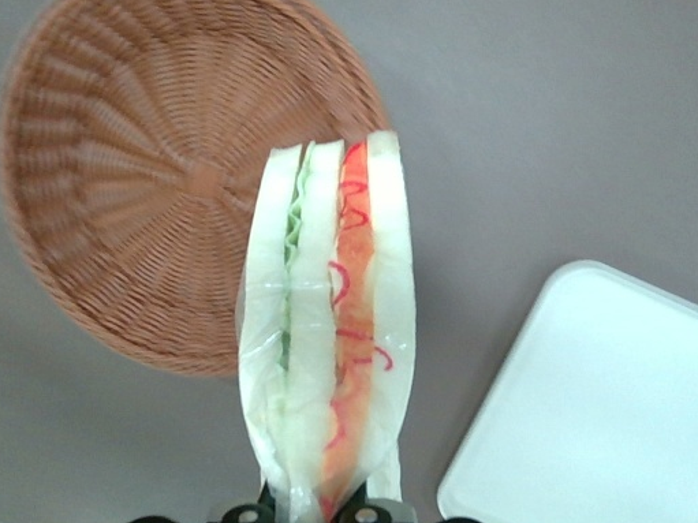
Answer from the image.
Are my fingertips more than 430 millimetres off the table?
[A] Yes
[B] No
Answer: [B]
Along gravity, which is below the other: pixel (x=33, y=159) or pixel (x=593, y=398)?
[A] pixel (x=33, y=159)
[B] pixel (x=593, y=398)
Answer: [B]
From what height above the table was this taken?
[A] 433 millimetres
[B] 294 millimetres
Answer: [A]
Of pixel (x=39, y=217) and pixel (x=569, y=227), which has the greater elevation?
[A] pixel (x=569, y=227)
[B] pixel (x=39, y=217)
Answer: [B]
